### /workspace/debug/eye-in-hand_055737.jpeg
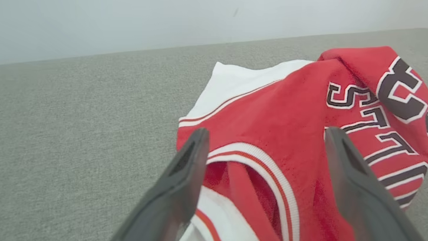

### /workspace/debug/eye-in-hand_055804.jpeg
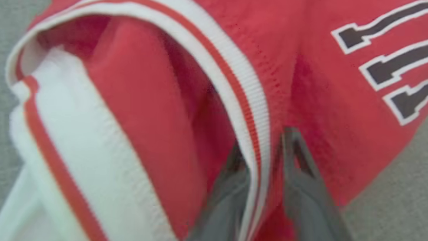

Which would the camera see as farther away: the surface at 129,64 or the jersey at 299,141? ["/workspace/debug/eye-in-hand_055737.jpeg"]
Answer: the surface at 129,64
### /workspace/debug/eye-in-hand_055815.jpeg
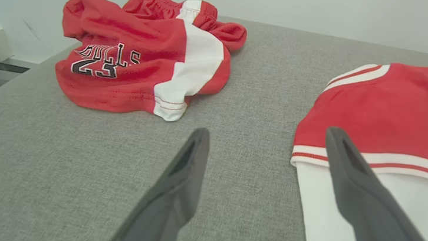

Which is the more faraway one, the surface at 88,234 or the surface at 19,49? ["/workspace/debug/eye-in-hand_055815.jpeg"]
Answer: the surface at 19,49
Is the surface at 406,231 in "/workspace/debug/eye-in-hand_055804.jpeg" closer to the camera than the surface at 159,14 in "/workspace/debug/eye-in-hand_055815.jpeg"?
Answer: yes
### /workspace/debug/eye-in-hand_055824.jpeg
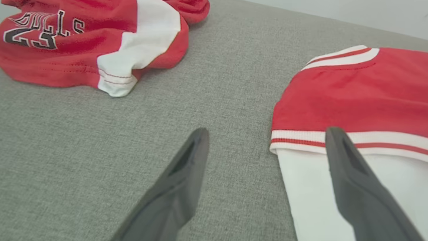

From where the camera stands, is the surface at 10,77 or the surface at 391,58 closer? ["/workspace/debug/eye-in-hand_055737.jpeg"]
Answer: the surface at 391,58
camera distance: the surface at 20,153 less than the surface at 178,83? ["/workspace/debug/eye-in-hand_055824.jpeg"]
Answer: yes
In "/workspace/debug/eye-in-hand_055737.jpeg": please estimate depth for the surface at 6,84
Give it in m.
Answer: 0.357 meters
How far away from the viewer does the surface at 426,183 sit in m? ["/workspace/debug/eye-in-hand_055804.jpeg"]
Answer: 0.122 meters
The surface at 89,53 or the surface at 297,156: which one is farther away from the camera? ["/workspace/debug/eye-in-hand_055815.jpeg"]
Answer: the surface at 89,53
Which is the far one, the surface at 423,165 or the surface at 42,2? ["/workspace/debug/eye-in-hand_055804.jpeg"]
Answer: the surface at 42,2
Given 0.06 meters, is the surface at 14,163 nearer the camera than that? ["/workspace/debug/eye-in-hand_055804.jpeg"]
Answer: no
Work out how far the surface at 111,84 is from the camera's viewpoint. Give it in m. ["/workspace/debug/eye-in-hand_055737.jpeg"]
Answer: 0.346 meters
